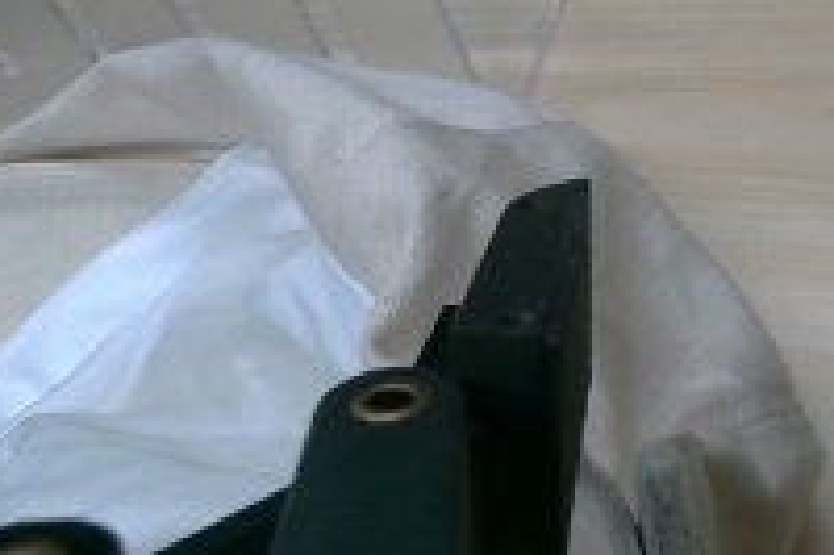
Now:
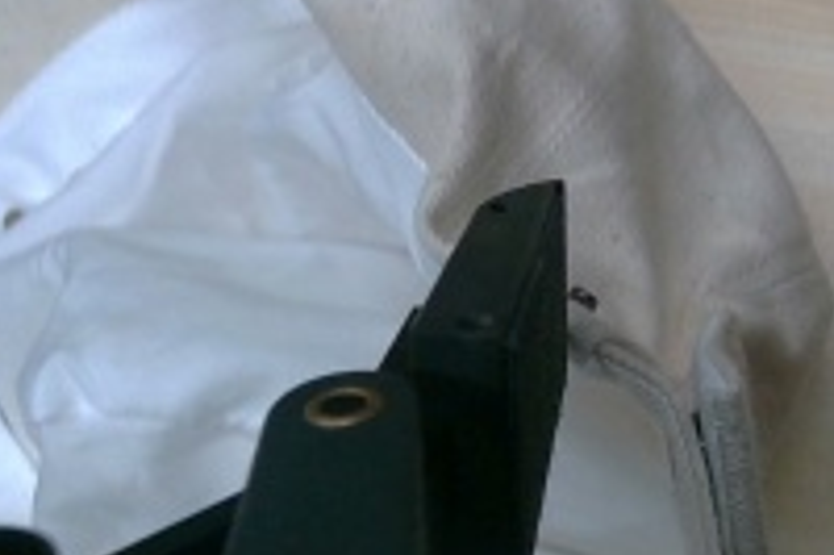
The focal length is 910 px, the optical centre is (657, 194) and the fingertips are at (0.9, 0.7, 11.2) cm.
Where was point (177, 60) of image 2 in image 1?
[178, 270]
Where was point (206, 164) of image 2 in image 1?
[192, 364]
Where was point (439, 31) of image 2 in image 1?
[397, 172]
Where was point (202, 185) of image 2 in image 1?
[186, 386]
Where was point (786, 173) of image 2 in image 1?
[764, 326]
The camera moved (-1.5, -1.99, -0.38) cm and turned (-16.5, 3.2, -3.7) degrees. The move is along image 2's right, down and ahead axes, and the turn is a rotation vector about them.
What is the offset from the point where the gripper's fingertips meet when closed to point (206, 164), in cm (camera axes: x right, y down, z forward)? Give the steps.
Match in image 1: (192, 364)
Lens distortion: small
Corrected for the turn = (192, 364) rotated by (16.5, -3.2, 3.7) degrees = (128, 68)
Parallax in y = 68 - 164 = -96 px
Pixels from centre = 68 - 194 = -126 px
Depth = (focal length * move down - pixels from centre * move ahead) / parallax = (910 * (-1.99) - (-126) * (-0.38)) / (-96) = (-1810.9 - 47.88) / (-96) = -1858.78 / (-96) = 19.4 cm
Right of the camera = (x - centre x) * depth / focal length = (206 - 657) * 19.4 / 910 = -9.6 cm
Down from the camera = (y - centre y) * depth / focal length = (164 - 194) * 19.4 / 910 = -0.6 cm
Offset = (right, down, depth) - fingertips = (-9.6, -0.6, 19.4) - (0.9, 0.7, 11.2) = (-10.5, -1.3, 8.2) cm
Would closing now pinch that exact spot? no
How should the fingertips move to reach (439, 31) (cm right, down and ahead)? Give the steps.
Match in image 1: (397, 172)
Lens distortion: small
Corrected for the turn = (397, 172) rotated by (16.5, -3.2, 3.7) degrees = (336, -123)
Parallax in y = -123 - 31 = -154 px
Pixels from centre = -123 - 194 = -317 px
Depth = (focal length * move down - pixels from centre * move ahead) / parallax = (910 * (-1.99) - (-317) * (-0.38)) / (-154) = (-1810.9 - 120.46) / (-154) = -1931.36 / (-154) = 12.5 cm
Right of the camera = (x - centre x) * depth / focal length = (439 - 657) * 12.5 / 910 = -3.0 cm
Down from the camera = (y - centre y) * depth / focal length = (31 - 194) * 12.5 / 910 = -2.2 cm
Offset = (right, down, depth) - fingertips = (-3.0, -2.2, 12.5) - (0.9, 0.7, 11.2) = (-3.9, -2.9, 1.3) cm
Would closing now pinch that exact spot? no
